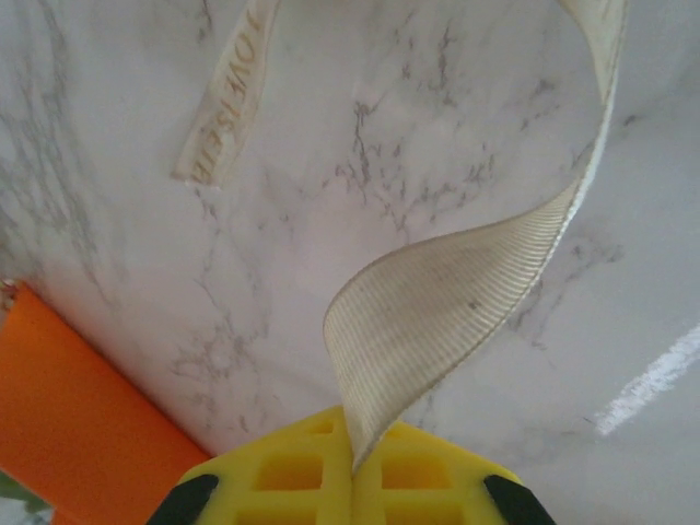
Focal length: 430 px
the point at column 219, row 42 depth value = 155 mm
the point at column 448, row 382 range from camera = 181 mm
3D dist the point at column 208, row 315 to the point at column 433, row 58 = 176 mm
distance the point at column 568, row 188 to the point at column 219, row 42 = 129 mm
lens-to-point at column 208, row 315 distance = 238 mm
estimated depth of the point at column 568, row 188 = 122 mm
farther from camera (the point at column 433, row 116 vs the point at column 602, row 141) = the point at column 433, row 116
